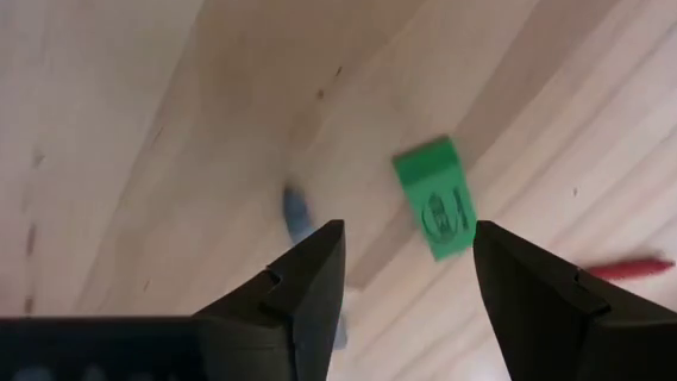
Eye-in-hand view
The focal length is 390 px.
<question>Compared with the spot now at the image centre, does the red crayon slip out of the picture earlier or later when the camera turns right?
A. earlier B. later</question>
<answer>B.</answer>
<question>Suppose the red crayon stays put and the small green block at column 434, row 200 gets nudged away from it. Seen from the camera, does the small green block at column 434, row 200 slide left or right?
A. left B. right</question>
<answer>A.</answer>
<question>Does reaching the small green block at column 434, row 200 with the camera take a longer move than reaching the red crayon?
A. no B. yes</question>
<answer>A.</answer>
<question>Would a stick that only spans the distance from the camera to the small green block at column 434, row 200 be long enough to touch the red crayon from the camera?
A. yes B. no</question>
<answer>B.</answer>
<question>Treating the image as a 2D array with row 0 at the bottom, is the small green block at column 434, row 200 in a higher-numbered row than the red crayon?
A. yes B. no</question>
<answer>A.</answer>
